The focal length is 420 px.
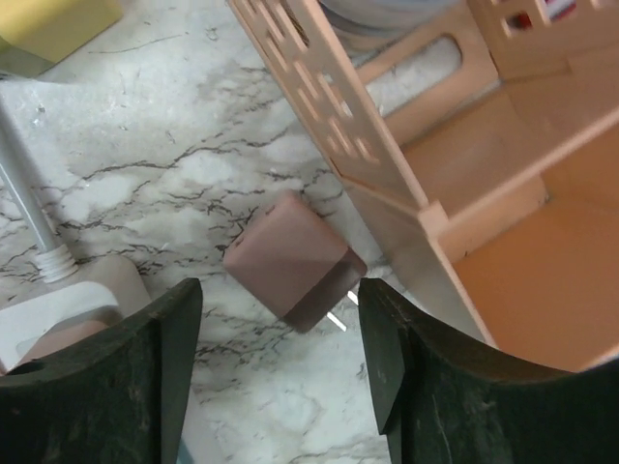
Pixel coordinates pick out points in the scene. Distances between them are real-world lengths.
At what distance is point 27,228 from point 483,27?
0.205m

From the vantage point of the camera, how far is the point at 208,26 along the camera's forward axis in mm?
163

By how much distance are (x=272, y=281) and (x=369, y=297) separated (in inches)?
1.97

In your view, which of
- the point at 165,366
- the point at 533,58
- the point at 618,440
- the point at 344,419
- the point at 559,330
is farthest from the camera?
the point at 344,419

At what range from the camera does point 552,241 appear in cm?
16.7

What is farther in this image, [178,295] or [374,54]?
[374,54]

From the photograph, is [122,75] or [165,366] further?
[122,75]

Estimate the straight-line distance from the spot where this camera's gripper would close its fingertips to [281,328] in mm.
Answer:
56

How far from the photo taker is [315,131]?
173mm

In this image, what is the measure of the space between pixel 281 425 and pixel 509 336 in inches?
4.90

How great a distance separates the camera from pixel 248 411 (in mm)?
206

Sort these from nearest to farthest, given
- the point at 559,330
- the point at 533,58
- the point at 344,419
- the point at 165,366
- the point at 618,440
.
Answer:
the point at 618,440
the point at 165,366
the point at 559,330
the point at 533,58
the point at 344,419

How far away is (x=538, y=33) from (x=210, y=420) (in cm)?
21.5

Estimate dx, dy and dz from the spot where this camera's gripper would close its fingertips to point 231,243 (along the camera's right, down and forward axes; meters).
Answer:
(-0.024, -0.014, 0.036)

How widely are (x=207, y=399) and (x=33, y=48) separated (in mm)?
161

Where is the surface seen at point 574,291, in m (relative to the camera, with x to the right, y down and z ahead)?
(0.088, 0.020, 0.140)

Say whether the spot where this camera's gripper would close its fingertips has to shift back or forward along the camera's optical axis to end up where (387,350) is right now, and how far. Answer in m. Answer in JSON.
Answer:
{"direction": "back", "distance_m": 0.044}

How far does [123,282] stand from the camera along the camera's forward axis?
162 millimetres

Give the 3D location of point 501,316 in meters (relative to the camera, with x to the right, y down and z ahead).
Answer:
(0.068, 0.030, 0.149)

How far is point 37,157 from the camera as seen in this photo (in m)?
0.164

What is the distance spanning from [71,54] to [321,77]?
0.106 m

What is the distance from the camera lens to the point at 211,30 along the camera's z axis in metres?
0.164

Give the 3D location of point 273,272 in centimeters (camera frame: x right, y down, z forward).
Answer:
(-1.4, 1.6, 16.3)

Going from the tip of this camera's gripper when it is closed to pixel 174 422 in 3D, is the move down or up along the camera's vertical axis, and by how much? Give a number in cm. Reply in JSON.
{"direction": "down", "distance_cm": 3.1}

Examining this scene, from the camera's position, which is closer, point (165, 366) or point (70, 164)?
point (165, 366)

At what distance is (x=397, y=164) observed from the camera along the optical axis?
0.096 meters

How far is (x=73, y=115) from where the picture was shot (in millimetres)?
163
